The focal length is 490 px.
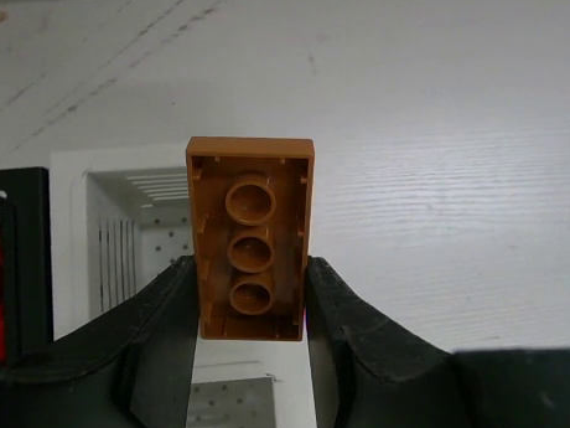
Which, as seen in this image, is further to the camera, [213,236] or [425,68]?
[425,68]

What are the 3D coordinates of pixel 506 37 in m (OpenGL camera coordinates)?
(0.166, 0.132, -0.366)

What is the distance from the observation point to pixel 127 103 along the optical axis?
34.3cm

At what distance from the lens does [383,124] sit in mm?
352

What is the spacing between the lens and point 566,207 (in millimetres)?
352

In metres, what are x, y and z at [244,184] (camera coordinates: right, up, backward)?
(-0.010, 0.008, -0.124)

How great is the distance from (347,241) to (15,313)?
0.698 feet

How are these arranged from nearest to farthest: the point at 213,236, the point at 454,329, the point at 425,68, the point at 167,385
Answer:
the point at 167,385 < the point at 213,236 < the point at 454,329 < the point at 425,68

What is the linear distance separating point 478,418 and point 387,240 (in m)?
0.315

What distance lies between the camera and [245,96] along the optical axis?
13.74 inches

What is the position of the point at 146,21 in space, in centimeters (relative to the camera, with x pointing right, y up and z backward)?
(-10.2, 14.1, -35.2)

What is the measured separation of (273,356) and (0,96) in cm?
28.1

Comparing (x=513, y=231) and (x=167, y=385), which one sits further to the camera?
(x=513, y=231)

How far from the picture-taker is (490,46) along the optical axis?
36.5 cm

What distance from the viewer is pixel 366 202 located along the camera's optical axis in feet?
1.130

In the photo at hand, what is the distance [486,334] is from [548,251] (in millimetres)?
75

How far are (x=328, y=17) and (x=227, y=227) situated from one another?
0.898ft

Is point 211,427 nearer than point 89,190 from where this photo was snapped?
No

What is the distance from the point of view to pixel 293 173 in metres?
0.127

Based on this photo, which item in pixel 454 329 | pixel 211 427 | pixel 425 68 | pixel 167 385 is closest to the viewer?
pixel 167 385

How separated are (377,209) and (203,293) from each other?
222mm

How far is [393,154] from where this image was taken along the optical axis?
0.350 m

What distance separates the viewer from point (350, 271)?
0.338m
